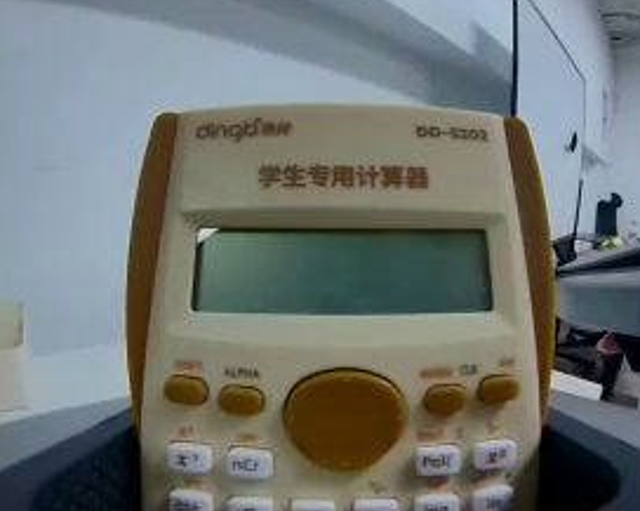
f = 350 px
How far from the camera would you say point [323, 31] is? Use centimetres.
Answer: around 83.5 cm
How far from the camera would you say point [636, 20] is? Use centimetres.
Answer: around 270.8 cm
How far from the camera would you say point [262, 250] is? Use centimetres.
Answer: around 6.9 cm
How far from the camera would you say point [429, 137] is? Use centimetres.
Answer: around 6.8 cm
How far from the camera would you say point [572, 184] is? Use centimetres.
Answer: around 166.4 cm
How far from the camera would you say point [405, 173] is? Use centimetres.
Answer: around 6.8 cm
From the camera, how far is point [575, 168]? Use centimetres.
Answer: around 164.5 cm
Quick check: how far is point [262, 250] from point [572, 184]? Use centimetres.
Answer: around 215.7 cm
